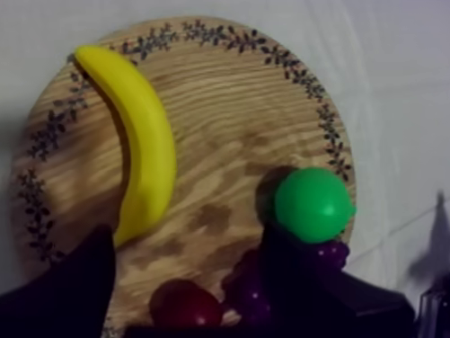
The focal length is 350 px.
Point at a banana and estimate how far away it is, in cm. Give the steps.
Location: (145, 153)
Endpoints: (114, 52), (151, 229)
Size in the image = √((151 − 114)² + (229 − 52)²) = 181 px
Real size ≈ 13.5 cm
Depth = focal length × real size / size in the image = 350 × 13.5 / 181 = 26.1 cm
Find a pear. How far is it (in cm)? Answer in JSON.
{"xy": [313, 206], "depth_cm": 26.7}
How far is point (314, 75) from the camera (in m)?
0.342
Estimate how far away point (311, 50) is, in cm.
34.3
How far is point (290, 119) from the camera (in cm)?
32.5
